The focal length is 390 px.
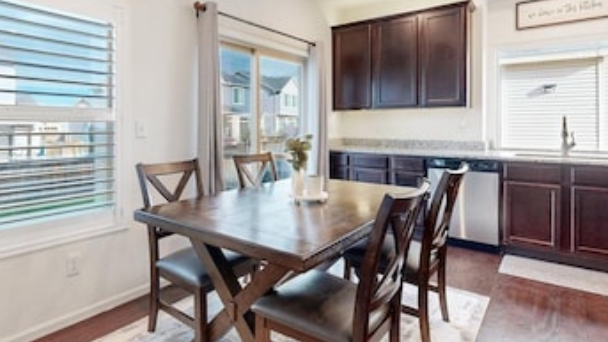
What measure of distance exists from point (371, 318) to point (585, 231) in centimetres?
285

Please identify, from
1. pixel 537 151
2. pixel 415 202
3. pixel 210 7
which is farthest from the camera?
pixel 537 151

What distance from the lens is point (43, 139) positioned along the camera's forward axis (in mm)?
2115

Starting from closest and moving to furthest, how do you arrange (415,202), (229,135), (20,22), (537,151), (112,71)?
(415,202)
(20,22)
(112,71)
(229,135)
(537,151)

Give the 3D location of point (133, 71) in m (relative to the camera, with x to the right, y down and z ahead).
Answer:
(-1.23, -0.71, 2.55)

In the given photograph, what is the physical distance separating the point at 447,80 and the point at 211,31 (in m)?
2.63

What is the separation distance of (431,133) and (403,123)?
36cm

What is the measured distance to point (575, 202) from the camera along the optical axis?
11.9 feet

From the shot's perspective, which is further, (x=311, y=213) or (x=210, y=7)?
(x=210, y=7)

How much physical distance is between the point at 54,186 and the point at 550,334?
306cm

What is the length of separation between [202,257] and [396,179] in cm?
291

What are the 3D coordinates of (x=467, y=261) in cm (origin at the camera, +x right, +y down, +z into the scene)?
(142, 77, 383)

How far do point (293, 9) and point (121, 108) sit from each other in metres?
2.51

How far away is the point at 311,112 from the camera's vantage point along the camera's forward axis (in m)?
4.70

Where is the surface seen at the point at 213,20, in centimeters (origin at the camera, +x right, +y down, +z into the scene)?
(-76, -125, 298)

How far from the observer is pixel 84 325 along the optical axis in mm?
2353

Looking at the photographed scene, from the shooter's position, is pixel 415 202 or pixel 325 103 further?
pixel 325 103

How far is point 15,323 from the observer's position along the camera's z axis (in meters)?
2.09

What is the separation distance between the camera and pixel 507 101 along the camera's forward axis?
14.7ft

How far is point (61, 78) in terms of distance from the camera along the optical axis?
7.02 feet

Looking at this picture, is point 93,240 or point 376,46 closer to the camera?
point 93,240

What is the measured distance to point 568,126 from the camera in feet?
13.9

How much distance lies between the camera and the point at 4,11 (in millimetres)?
1850
